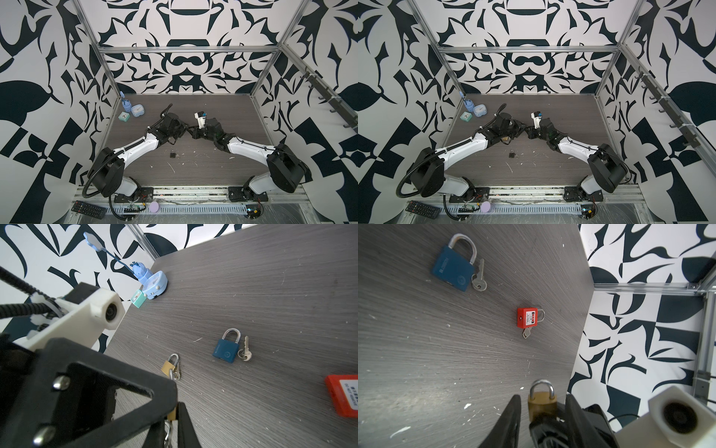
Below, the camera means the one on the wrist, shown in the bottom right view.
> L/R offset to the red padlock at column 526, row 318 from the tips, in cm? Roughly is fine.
Something like 3 centimetres left.
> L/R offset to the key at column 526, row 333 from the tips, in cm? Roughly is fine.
Something like 3 centimetres left.
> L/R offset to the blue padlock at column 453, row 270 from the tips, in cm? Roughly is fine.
Something like 10 centimetres left.
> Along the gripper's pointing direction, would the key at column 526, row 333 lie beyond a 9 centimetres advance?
Yes.
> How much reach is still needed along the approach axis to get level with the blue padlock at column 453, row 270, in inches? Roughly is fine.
Around 4 inches forward.
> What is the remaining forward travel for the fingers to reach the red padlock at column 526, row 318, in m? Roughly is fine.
Approx. 0.19 metres.
